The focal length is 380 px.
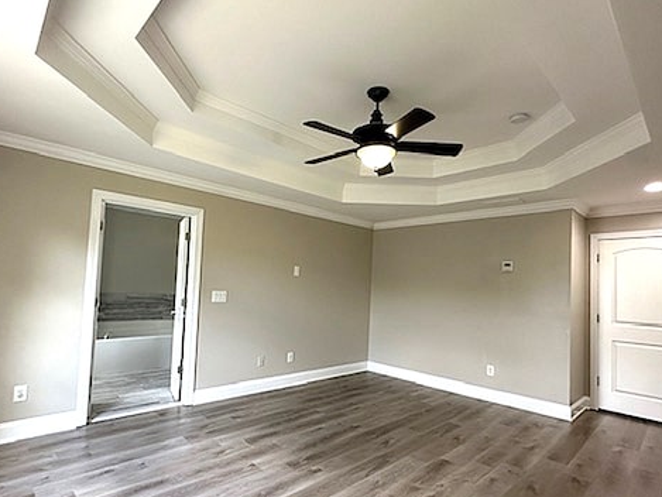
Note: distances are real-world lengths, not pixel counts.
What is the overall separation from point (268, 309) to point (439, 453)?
255 cm

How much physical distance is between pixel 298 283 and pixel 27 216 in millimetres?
3009

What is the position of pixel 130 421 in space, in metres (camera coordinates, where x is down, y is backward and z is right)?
(1.65, -3.47, -1.91)

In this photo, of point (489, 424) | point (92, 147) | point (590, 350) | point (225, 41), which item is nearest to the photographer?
point (225, 41)

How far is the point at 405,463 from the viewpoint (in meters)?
2.92

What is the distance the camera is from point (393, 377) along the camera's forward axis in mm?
5659

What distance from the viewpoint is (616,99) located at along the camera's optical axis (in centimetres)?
258

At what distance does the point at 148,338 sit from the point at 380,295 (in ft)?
12.0

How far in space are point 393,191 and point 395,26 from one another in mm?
2860

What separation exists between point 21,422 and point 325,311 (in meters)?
3.56

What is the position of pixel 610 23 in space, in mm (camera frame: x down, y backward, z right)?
(-1039, -1877, 1294)

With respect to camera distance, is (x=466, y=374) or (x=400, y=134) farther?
(x=466, y=374)

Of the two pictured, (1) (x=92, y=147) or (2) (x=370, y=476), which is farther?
(1) (x=92, y=147)

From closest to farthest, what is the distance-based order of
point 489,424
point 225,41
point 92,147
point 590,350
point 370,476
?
point 225,41, point 370,476, point 92,147, point 489,424, point 590,350

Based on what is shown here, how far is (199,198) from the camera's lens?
166 inches

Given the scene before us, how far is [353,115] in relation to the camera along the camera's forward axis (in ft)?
10.3

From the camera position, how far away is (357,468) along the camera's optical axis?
2806 mm

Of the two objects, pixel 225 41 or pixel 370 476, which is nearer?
pixel 225 41

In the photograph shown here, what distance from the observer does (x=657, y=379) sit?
4.18m

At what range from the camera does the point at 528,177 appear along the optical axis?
13.5 ft

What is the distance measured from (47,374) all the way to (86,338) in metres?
0.40

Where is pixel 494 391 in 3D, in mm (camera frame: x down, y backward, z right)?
(1784, -4691, 2012)

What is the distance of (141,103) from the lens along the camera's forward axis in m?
2.86
